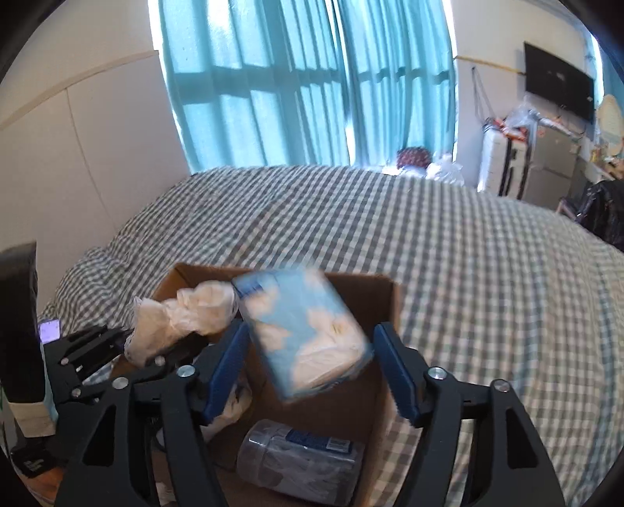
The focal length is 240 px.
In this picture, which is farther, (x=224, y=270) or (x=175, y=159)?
(x=175, y=159)

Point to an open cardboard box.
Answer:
(386, 311)

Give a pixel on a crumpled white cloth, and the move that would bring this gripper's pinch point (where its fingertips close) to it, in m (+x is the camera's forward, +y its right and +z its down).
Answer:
[187, 311], offset (0.026, -0.091, -0.001)

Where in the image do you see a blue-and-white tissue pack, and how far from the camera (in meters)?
(303, 335), 0.104 meters

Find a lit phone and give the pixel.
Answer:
(50,330)

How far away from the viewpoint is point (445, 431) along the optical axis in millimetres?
45

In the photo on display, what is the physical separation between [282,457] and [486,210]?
0.434m

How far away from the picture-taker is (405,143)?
1.834 metres

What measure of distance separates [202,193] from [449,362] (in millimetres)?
622

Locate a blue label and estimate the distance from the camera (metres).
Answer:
[314, 440], 0.143 metres

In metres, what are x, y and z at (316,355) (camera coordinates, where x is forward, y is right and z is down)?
(0.098, 0.002, 0.040)

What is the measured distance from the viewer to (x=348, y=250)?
329 millimetres

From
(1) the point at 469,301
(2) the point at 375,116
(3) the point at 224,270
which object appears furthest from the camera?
(2) the point at 375,116

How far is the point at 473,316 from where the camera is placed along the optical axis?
222mm

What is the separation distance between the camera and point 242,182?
1.857 feet

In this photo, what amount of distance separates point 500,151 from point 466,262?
1.428m

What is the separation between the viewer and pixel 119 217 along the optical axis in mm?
526

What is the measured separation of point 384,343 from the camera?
9.6cm

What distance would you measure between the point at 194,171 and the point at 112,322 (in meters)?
0.623

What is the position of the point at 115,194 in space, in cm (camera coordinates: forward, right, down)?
(49.6, -55.9, -19.1)

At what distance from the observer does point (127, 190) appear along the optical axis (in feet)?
1.734

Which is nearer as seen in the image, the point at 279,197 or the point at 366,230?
the point at 366,230
